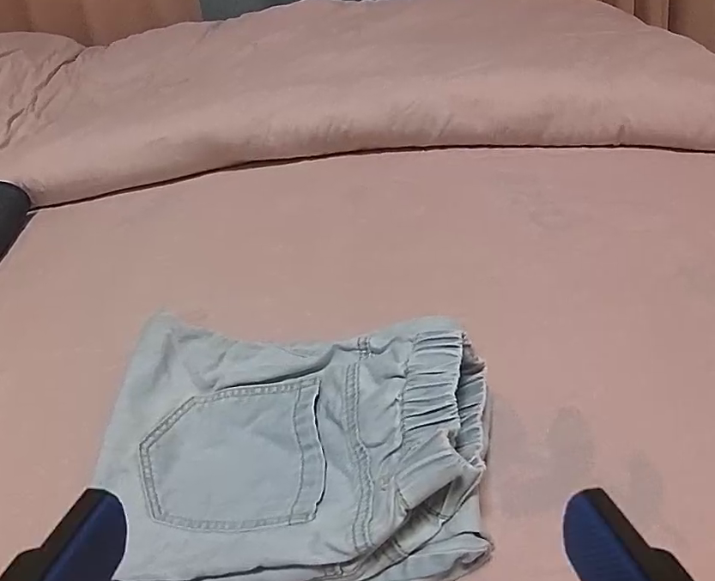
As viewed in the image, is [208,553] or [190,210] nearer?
[208,553]

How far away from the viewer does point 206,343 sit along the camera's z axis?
0.37m

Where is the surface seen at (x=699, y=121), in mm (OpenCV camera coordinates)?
(448, -235, 578)

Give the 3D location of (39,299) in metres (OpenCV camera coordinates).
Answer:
(-0.337, 0.001, 0.499)

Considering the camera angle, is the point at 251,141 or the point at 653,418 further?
the point at 251,141

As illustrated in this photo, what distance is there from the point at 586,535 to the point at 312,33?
1053 mm

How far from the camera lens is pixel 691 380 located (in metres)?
0.32

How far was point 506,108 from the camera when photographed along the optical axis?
1.989 ft

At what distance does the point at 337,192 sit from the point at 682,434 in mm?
416

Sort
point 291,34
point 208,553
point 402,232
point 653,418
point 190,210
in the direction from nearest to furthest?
point 208,553 → point 653,418 → point 402,232 → point 190,210 → point 291,34

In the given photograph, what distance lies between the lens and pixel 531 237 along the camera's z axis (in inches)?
18.65

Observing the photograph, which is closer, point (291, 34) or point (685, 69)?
point (685, 69)

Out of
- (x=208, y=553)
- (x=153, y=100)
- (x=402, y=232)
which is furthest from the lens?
(x=153, y=100)

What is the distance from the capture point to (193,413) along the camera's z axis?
1.074 ft

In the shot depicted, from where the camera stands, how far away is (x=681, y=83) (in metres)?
0.61

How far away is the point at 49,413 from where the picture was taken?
1.190 ft

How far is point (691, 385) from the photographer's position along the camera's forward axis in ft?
1.03

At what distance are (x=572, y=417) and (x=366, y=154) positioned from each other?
1.424 feet

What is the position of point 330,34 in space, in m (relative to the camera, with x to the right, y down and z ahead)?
(-0.049, -0.495, 0.949)

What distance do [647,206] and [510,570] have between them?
419 millimetres

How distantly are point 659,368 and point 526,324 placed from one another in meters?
0.10

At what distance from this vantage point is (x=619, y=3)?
1170 millimetres

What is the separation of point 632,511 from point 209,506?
23.8cm
